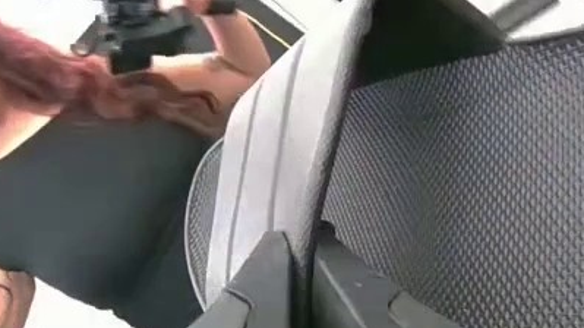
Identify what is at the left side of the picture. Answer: It is a person with long reddish hair and a dark top.
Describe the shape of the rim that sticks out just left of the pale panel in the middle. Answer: Curved, like an arc
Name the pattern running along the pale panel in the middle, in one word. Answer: Stripes
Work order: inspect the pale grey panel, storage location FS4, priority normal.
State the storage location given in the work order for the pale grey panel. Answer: The storage location is FS4.
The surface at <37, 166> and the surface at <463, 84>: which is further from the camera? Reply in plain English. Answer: Probably the surface at <37, 166>.
